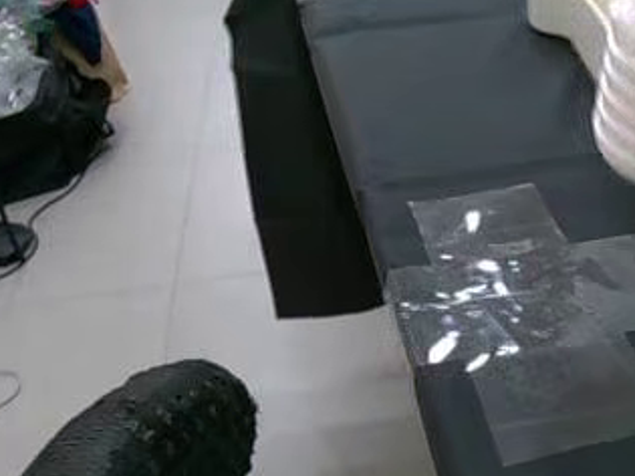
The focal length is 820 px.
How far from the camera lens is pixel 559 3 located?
0.486 meters

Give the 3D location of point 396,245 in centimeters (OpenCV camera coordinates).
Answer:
(3.3, 0.3, 34.1)

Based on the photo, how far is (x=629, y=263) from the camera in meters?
0.301

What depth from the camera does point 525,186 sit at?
1.171 feet

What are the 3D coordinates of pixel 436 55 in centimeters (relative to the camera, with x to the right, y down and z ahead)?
(7.1, -10.7, 48.9)

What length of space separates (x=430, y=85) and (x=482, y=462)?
267mm

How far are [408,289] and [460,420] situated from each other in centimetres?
7.4

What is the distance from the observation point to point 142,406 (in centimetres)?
8.4

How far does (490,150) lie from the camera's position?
1.276 ft

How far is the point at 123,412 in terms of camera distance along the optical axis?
0.082 m

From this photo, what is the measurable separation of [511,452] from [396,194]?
6.44 inches

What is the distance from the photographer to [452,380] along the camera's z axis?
267 mm

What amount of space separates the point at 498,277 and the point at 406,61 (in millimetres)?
219

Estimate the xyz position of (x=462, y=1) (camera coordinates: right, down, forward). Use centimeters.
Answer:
(9.9, -16.1, 56.5)

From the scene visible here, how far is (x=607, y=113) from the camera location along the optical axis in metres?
0.218

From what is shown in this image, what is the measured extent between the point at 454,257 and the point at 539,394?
3.39 inches

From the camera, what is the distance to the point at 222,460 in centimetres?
9.2
